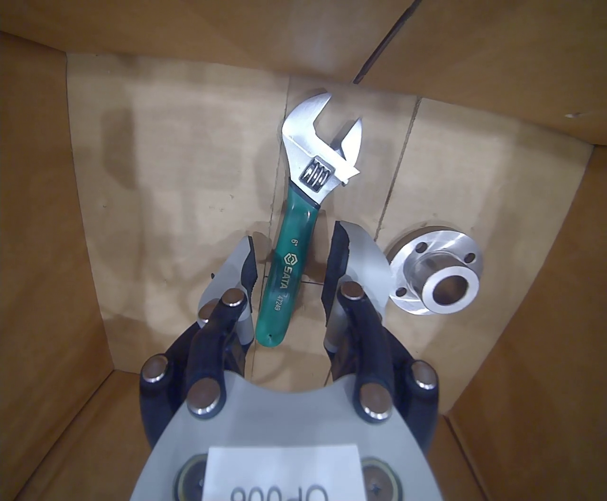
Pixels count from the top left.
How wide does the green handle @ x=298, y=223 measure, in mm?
19 millimeters.
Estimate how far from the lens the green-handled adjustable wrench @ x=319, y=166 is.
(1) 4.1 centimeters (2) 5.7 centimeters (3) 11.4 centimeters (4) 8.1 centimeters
3
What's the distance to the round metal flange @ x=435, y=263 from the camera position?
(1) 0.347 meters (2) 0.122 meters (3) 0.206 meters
2
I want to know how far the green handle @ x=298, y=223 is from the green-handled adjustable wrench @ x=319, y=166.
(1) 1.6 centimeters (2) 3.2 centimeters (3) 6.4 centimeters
2
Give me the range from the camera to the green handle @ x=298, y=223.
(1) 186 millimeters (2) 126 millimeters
2
